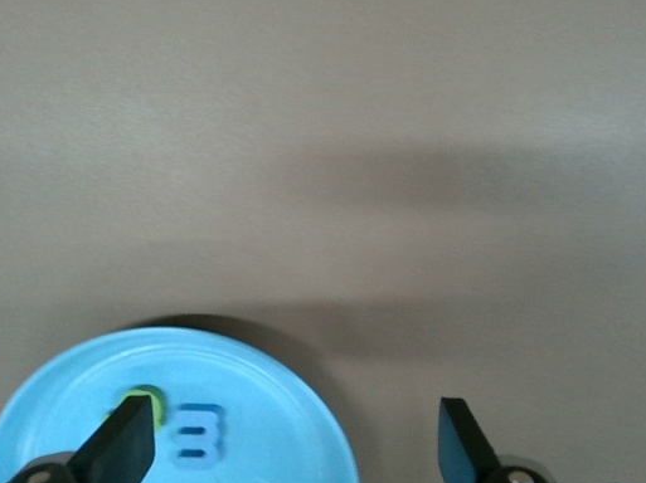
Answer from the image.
- What is the Euclidean distance from the gripper fingertips to the blue plate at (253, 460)? Use a full sentence.
- Measured from the fingertips, the blue plate is 5.3 inches away.
